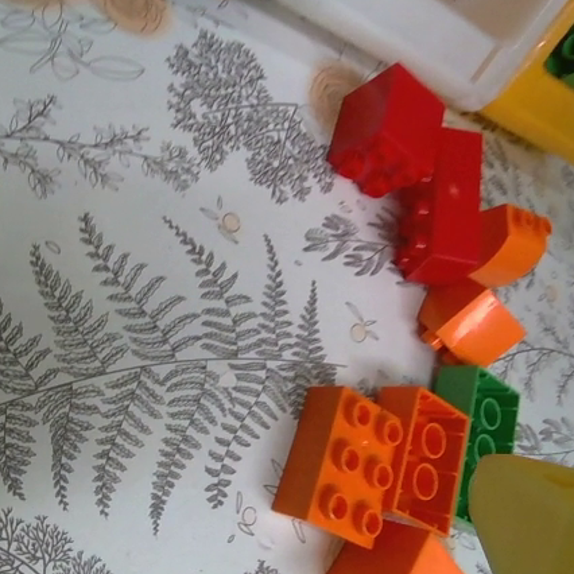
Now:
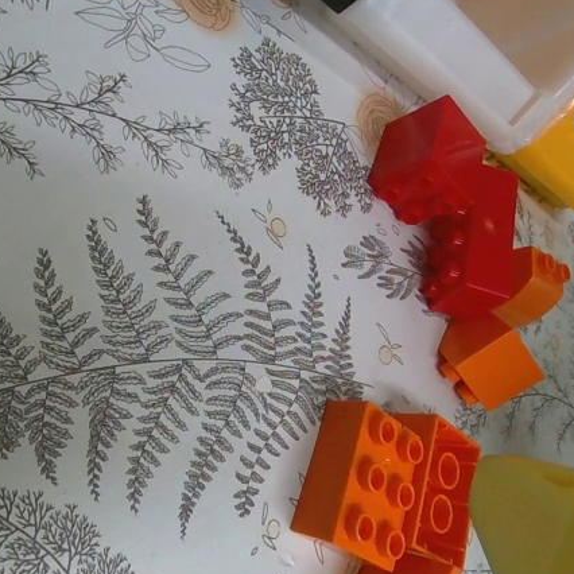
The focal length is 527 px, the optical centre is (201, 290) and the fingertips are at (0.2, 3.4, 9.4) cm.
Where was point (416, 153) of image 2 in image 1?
[370, 128]
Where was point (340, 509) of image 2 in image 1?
[314, 492]
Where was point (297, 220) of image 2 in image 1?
[251, 212]
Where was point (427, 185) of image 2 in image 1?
[383, 159]
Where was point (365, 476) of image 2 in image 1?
[339, 458]
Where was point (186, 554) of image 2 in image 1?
[161, 549]
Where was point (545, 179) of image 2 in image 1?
[520, 130]
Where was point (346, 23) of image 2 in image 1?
[283, 3]
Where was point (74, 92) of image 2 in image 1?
[3, 122]
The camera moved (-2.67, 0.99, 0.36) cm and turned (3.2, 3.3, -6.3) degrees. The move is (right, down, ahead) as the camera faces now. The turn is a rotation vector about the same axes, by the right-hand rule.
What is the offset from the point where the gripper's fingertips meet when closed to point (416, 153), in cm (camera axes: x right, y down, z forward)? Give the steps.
In image 1: (370, 128)
Lens distortion: small
Corrected for the turn = (370, 128) rotated by (-3.2, -3.3, 6.3) degrees = (350, 179)
Parallax in x = 350 − 416 = -66 px
Pixels from centre = 350 − 201 = 149 px
Depth = (focal length × move right − pixels from centre × move ahead) / parallax = (527 × (-2.67) − 149 × 0.36) / (-66) = (-1407.09 − 53.64) / (-66) = -1460.73 / (-66) = 22.1 cm
Right of the camera = (x − centre x) × depth / focal length = (416 − 201) × 22.1 / 527 = 9.0 cm
Down from the camera = (y − centre y) × depth / focal length = (153 − 290) × 22.1 / 527 = -5.7 cm
Offset = (right, down, depth) − fingertips = (9.0, -5.7, 22.1) − (0.2, 3.4, 9.4) = (8.8, -9.1, 12.7) cm
Between the fingers? no
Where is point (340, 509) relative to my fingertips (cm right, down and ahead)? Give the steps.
In image 1: (314, 492)
Lens distortion: small
Corrected for the turn = (314, 492) rotated by (-3.2, -3.3, 6.3) degrees = (260, 534)
Parallax in x = 260 − 340 = -80 px
Pixels from centre = 260 − 201 = 59 px
Depth = (focal length × move right − pixels from centre × move ahead) / parallax = (527 × (-2.67) − 59 × 0.36) / (-80) = (-1407.09 − 21.24) / (-80) = -1428.33 / (-80) = 17.9 cm
Right of the camera = (x − centre x) × depth / focal length = (340 − 201) × 17.9 / 527 = 4.7 cm
Down from the camera = (y − centre y) × depth / focal length = (509 − 290) × 17.9 / 527 = 7.4 cm
Offset = (right, down, depth) − fingertips = (4.7, 7.4, 17.9) − (0.2, 3.4, 9.4) = (4.5, 4.0, 8.5) cm
Between the fingers? no
